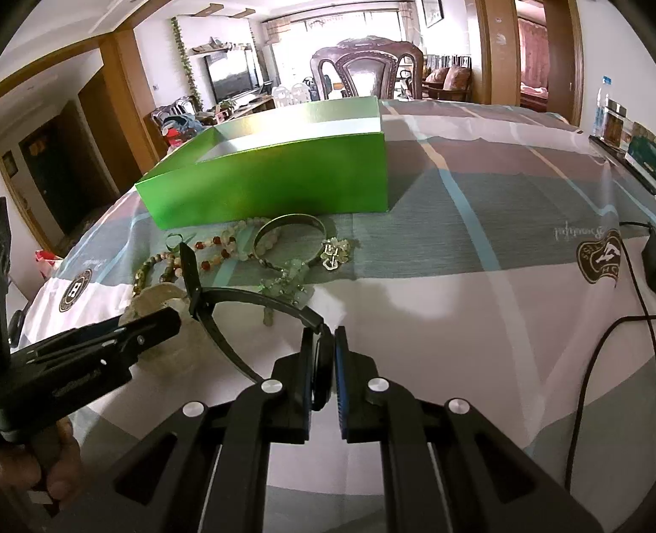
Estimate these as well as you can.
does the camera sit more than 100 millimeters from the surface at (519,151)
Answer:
yes
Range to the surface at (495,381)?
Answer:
approx. 11 centimeters
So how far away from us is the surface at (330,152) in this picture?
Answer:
approx. 19 centimeters
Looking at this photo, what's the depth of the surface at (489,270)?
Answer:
approx. 16 centimeters
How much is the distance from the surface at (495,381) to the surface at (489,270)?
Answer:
approx. 8 centimeters
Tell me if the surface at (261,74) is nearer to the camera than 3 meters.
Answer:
no
